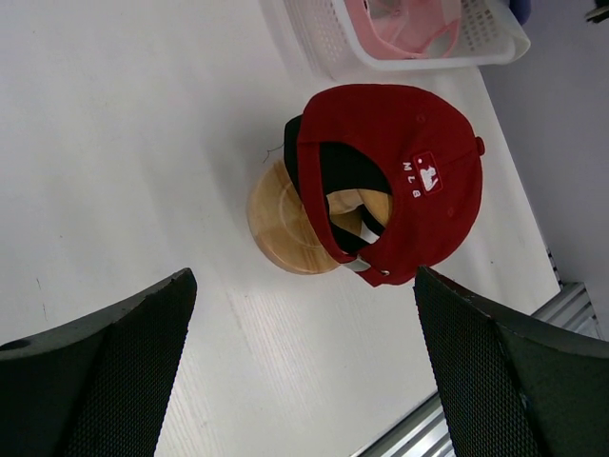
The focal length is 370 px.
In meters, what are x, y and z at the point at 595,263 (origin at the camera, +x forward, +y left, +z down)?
(0.736, -0.575, 0.064)

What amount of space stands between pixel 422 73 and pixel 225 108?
14.63 inches

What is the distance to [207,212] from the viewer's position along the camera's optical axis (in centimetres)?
42.8

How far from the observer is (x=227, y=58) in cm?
47.4

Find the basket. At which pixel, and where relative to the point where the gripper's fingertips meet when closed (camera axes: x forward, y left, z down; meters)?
[476,43], offset (0.485, -0.292, -0.342)

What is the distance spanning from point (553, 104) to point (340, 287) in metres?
0.577

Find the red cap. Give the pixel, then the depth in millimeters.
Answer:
[400,171], 266 millimeters

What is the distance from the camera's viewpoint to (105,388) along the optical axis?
3.28 inches

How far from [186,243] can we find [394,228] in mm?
240

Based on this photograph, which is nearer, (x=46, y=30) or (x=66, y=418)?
(x=66, y=418)

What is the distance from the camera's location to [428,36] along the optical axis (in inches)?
23.94

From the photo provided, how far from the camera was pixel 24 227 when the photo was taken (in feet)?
1.131

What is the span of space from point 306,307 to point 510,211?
0.465 metres

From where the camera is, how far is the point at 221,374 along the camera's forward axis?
40.5 centimetres

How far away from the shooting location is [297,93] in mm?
515

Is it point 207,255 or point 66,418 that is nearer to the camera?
point 66,418

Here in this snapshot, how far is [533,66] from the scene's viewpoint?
716 millimetres

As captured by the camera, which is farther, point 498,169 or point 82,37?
point 498,169

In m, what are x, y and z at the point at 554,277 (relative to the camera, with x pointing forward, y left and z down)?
(0.729, -0.488, 0.091)
